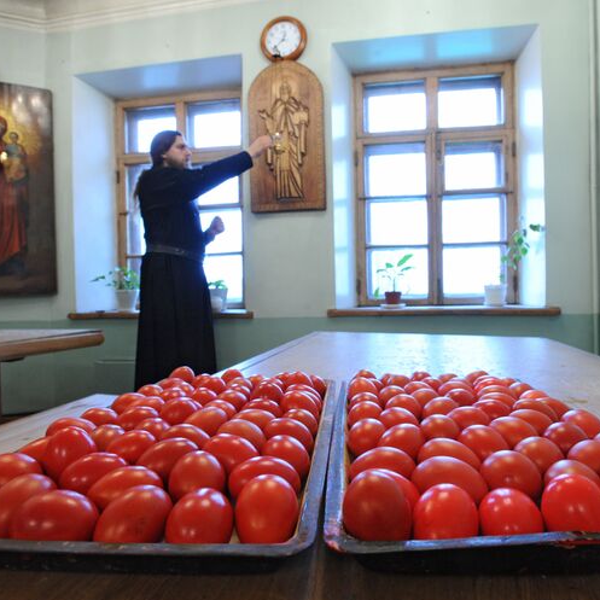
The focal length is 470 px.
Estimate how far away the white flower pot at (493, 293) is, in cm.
311.9
